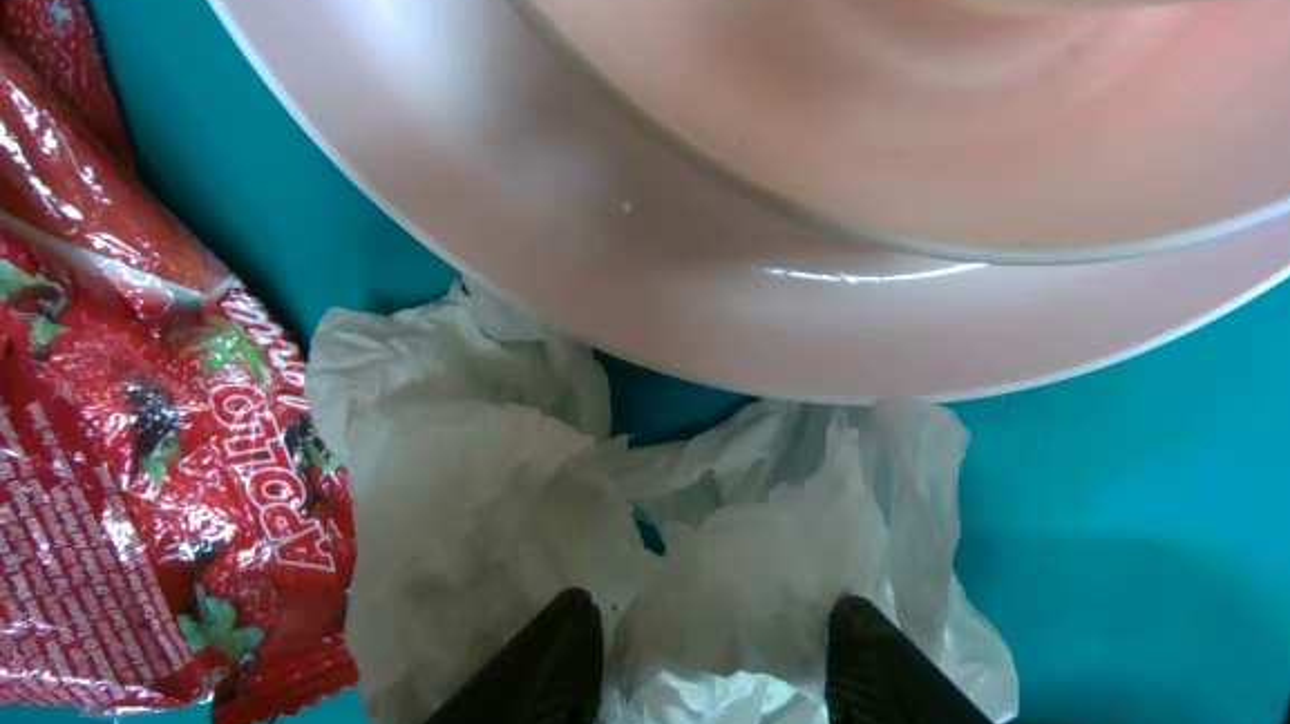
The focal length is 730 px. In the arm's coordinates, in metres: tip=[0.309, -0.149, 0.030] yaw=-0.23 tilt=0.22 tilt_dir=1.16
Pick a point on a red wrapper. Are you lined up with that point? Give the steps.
Red wrapper: pixel (175, 494)
Where the gripper would land: (710, 627)
Offset right in the image ≈ -0.082 m
Offset up in the image ≈ 0.009 m
Image right, in the arm's axes = (cos(yaw), sin(yaw)) = (cos(-0.23), sin(-0.23)) = (0.974, -0.228)
Image up, in the arm's axes = (-sin(yaw), cos(yaw)) = (0.228, 0.974)
Move = offset right × image right + offset up × image up = -0.082 × (0.974, -0.228) + 0.009 × (0.228, 0.974) = (-0.078, 0.027) m
Goal = tip + move = (0.309, -0.149) + (-0.078, 0.027) = (0.231, -0.122) m
Length of the move = √((-0.078)² + 0.027²) = 0.083 m
Lined up (within 0.02 m)? 0.083 ≥ 0.02, so no
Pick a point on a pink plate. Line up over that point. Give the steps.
Pink plate: pixel (683, 278)
Where the gripper would land: (710, 627)
Offset right in the image ≈ -0.004 m
Offset up in the image ≈ 0.043 m
Image right, in the arm's axes = (cos(yaw), sin(yaw)) = (cos(-0.23), sin(-0.23)) = (0.974, -0.228)
Image up, in the arm's axes = (-sin(yaw), cos(yaw)) = (0.228, 0.974)
Move = offset right × image right + offset up × image up = -0.004 × (0.974, -0.228) + 0.043 × (0.228, 0.974) = (0.006, 0.043) m
Goal = tip + move = (0.309, -0.149) + (0.006, 0.043) = (0.315, -0.106) m
Length of the move = √(0.006² + 0.043²) = 0.043 m
Lined up before the move (within 0.02 m)? 0.043 ≥ 0.02, so no
